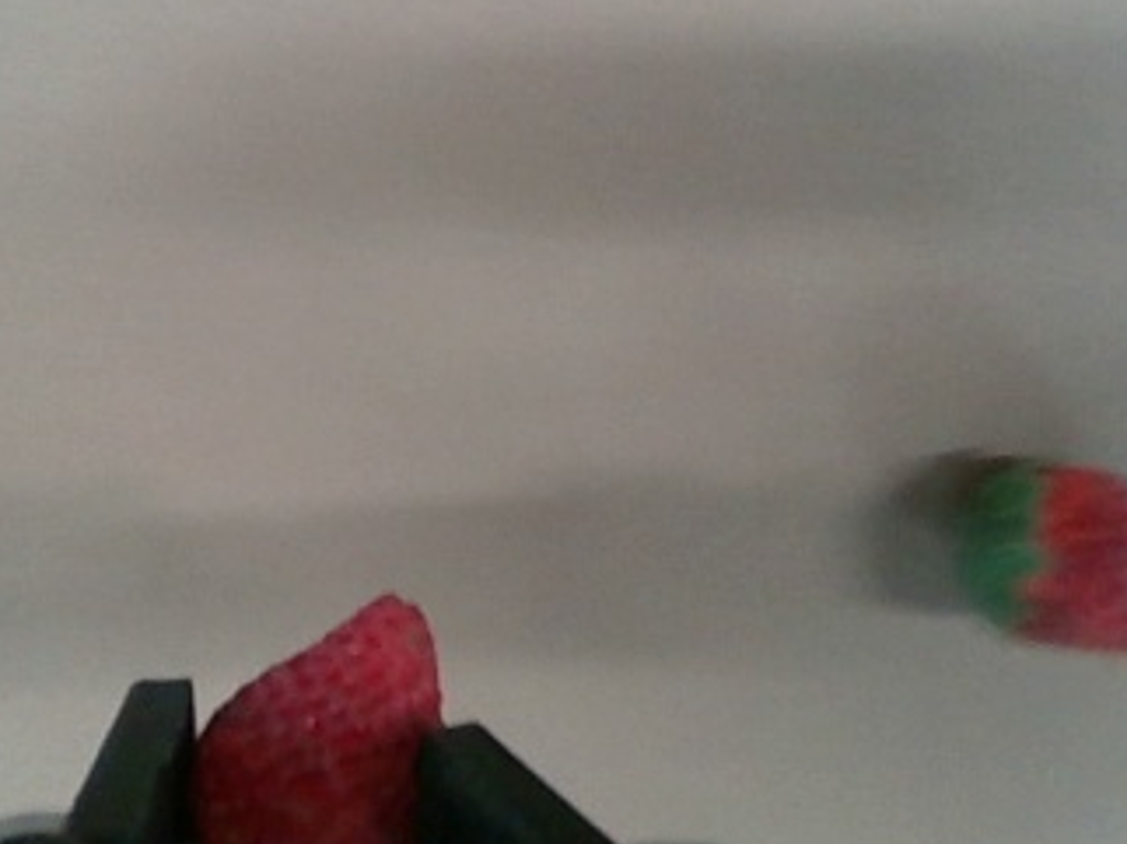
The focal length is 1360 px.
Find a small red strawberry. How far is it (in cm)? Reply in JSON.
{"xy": [306, 772], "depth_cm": 14.0}
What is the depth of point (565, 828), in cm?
12.3
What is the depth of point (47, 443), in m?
0.234
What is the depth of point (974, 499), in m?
0.239
